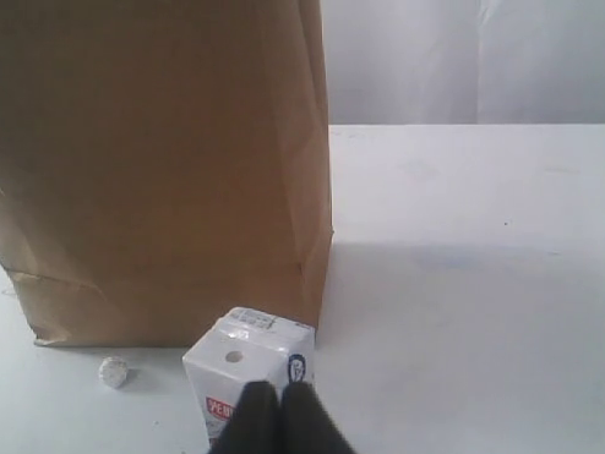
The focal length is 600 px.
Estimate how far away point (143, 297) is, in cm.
40.1
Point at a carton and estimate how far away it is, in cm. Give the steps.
Position in the image: (245, 360)
Edge pixels: (194, 392), (305, 326)
Size in the image = sqrt((305 - 194)^2 + (392 - 326)^2) = 129 px
True size: about 5.8 cm
Distance = focal length * true size / size in the image = 600 * 5.8 / 129 = 27.0 cm
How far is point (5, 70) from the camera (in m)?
0.303
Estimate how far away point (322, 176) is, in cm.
41.8
